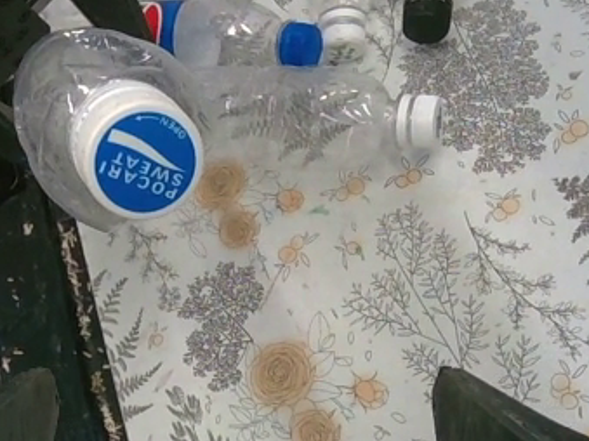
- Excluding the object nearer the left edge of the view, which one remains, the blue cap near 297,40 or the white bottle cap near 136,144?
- The blue cap
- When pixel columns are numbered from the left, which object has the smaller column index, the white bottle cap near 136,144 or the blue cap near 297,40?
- The white bottle cap
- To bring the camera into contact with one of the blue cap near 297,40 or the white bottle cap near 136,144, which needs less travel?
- The white bottle cap
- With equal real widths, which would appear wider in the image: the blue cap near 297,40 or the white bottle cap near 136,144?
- The white bottle cap
